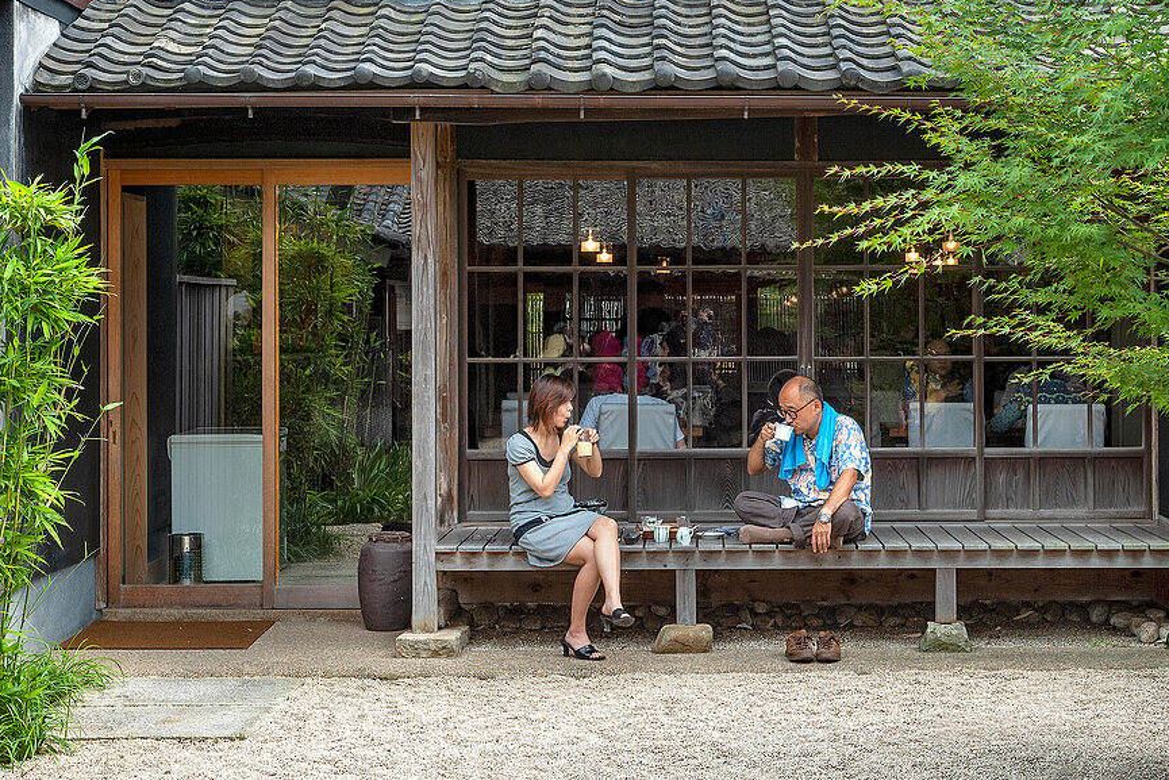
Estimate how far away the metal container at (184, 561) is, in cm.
702.7
